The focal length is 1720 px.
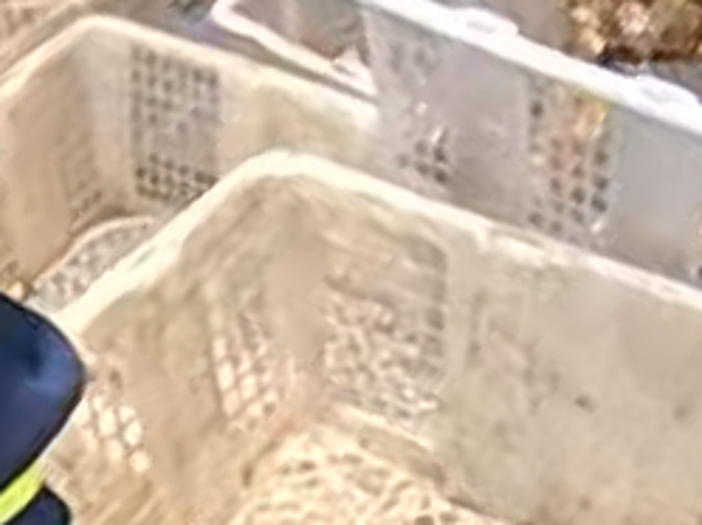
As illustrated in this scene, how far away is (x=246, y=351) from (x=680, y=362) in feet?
0.753

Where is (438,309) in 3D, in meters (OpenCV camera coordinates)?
(0.044, 0.023, 0.869)

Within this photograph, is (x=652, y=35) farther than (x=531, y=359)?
Yes

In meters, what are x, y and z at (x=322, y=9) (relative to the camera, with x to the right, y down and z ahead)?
(-0.021, -0.190, 1.290)

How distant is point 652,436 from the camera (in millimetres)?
847

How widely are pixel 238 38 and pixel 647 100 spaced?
0.422m

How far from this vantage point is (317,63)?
1.221 meters

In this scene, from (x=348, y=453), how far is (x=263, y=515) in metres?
0.060

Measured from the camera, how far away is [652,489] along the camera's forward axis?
2.826ft

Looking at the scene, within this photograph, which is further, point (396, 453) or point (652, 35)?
point (652, 35)

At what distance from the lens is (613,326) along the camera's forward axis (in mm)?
825

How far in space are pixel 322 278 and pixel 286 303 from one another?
0.086ft

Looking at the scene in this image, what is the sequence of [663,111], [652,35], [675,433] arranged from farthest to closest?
1. [652,35]
2. [663,111]
3. [675,433]

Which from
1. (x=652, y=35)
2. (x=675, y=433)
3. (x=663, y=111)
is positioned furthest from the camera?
(x=652, y=35)

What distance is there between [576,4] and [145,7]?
0.331 m

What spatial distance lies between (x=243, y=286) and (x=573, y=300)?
177mm

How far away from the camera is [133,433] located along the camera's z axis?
85.0 centimetres

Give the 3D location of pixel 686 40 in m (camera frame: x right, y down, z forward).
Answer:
(0.217, -0.143, 1.111)

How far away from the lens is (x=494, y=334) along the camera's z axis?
862 millimetres

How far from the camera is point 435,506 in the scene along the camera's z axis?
0.920 m

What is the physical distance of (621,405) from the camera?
847mm

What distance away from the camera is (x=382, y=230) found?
865 mm
